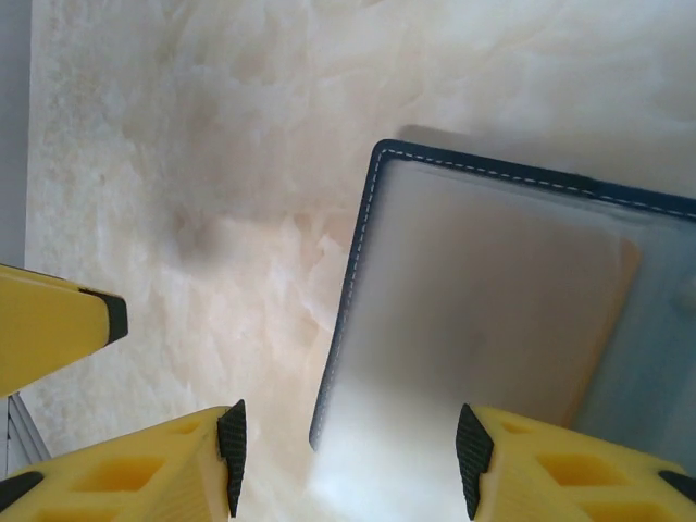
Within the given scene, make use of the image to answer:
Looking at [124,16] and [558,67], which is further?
[124,16]

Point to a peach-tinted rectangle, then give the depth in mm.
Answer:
[499, 315], 106 mm

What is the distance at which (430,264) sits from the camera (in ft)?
0.39

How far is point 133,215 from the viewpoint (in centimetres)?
26.4

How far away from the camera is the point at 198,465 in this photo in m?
0.07

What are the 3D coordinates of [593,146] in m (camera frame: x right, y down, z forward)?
(0.053, -0.026, 0.091)

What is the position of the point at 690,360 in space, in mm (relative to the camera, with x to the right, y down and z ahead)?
(61, 17, 76)

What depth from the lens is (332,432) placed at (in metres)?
0.15

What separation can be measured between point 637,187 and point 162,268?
0.22 metres

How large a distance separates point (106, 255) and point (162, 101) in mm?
125

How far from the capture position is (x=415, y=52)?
0.12 metres

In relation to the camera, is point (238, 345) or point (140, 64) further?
point (140, 64)

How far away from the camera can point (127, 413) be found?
0.27 meters

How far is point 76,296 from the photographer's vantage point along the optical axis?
0.391ft

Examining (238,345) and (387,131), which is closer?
(387,131)

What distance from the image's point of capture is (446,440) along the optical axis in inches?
4.57

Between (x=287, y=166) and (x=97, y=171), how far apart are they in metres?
0.22

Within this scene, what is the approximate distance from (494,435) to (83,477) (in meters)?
0.07
